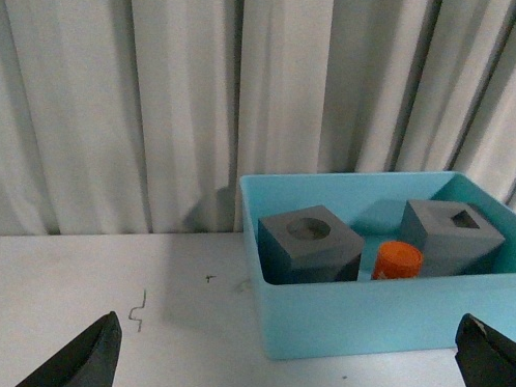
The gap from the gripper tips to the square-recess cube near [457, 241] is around 43.9 cm.
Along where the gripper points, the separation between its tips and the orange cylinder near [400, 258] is 28.9 cm.
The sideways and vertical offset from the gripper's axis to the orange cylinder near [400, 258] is 16.1 cm right and 17.7 cm down.
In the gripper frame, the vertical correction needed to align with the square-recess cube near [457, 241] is 17.6 cm down.
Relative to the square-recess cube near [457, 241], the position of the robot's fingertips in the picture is lower.
